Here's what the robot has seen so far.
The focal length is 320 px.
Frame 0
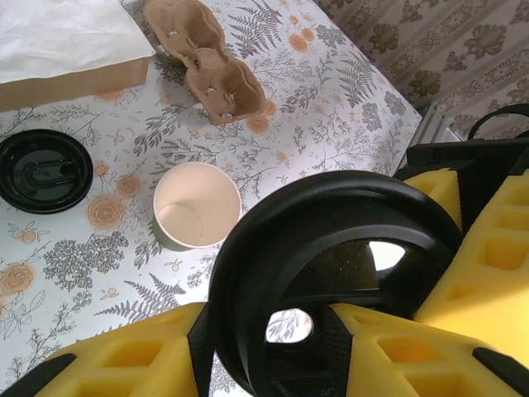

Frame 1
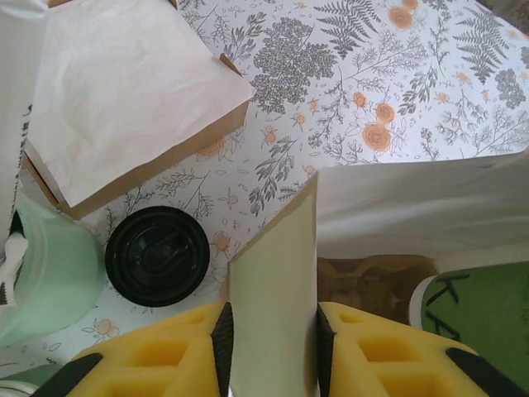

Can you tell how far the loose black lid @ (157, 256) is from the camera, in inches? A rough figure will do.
12 inches
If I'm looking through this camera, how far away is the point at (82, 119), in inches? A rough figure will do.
12 inches
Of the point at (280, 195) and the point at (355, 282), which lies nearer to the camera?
the point at (355, 282)
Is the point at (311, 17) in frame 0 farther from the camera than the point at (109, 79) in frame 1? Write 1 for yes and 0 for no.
1
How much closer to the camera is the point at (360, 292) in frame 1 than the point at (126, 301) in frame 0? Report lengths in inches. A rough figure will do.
2 inches
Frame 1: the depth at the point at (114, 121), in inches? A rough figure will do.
12 inches
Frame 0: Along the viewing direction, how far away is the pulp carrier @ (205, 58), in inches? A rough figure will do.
18 inches
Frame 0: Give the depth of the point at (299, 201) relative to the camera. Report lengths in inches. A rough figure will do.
4 inches
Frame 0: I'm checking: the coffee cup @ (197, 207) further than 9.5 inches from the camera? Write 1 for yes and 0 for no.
1
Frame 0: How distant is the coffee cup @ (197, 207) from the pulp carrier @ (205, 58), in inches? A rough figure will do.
8 inches
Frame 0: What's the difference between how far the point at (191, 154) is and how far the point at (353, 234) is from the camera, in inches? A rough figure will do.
14 inches
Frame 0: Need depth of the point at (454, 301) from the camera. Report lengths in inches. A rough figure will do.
3 inches
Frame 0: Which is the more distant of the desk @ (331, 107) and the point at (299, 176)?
the desk @ (331, 107)
